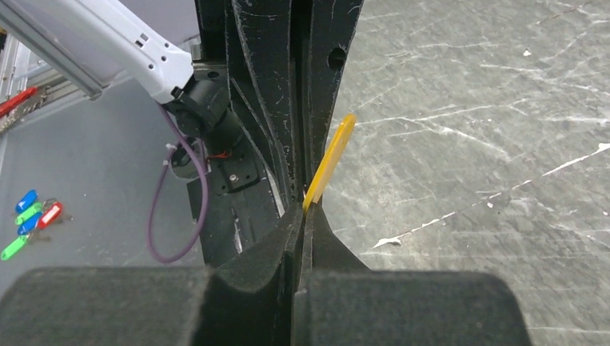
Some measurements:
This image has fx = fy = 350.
From the look of it, pixel (19, 172) is 684 mm from the camera.
Seen from the camera, pixel (205, 138) lies at a depth of 524 mm.
The range from the camera to pixel (424, 188) is 454 mm.
Pixel (534, 89) and pixel (19, 172) are 908 mm apart.
